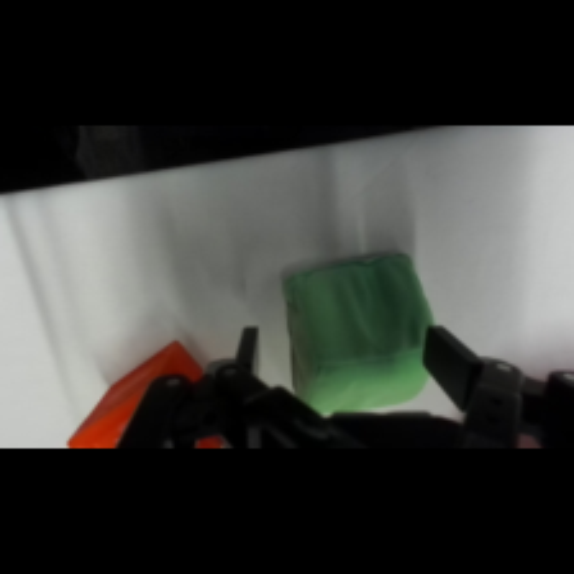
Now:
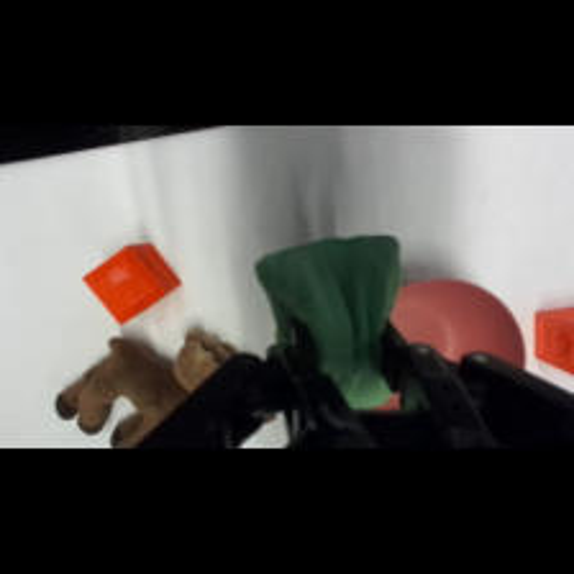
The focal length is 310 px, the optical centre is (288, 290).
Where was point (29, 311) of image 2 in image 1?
out of view
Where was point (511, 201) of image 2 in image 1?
out of view
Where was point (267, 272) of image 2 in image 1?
moved
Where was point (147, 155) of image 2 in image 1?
[166, 195]
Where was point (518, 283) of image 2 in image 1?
out of view
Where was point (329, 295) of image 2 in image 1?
moved
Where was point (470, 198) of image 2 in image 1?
out of view
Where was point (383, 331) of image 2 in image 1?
on the gripper
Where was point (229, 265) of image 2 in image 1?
hidden
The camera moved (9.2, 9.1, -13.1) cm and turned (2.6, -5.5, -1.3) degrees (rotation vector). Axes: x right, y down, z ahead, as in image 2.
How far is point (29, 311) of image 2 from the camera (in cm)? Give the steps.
In image 1: out of view, so can't triangulate
Depth ~ 34.1 cm
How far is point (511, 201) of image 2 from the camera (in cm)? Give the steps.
In image 1: out of view, so can't triangulate
Depth ~ 33.0 cm
